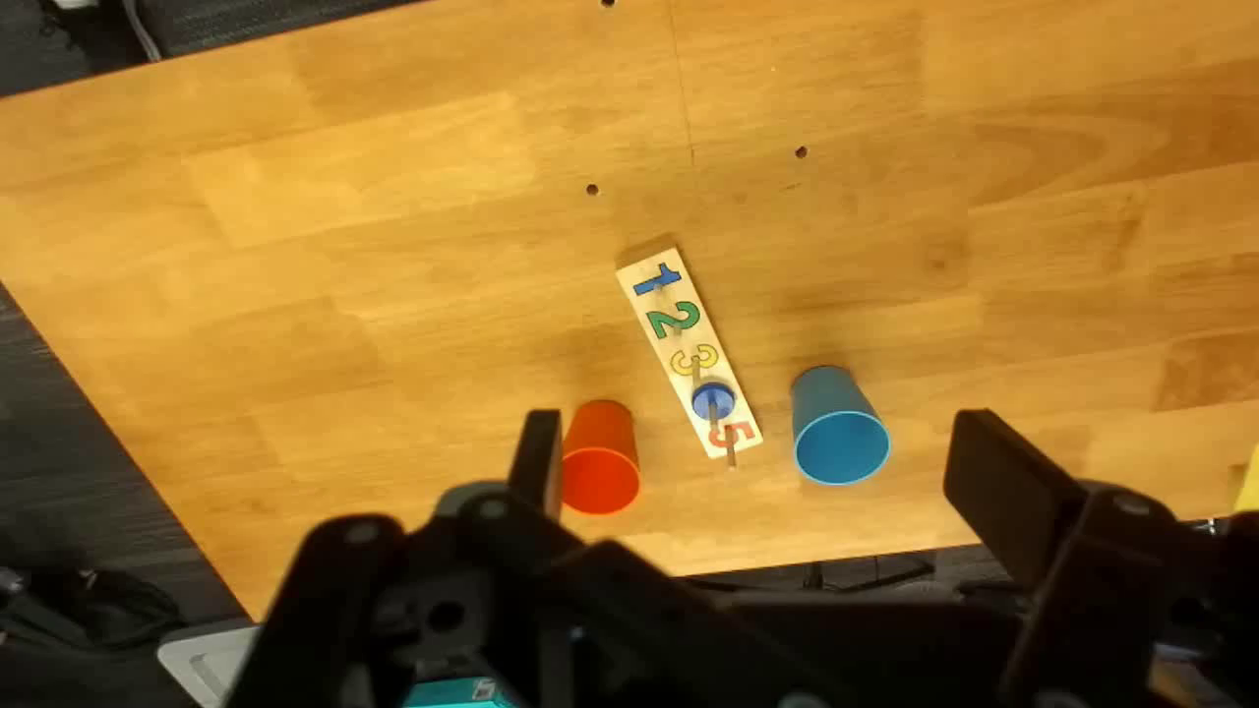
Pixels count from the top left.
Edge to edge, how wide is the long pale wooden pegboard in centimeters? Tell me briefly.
Probably around 5.4 cm.
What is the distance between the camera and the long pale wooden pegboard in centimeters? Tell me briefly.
I'd say 61.2 cm.
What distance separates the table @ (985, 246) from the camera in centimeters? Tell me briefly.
The camera is 56.6 cm from the table.
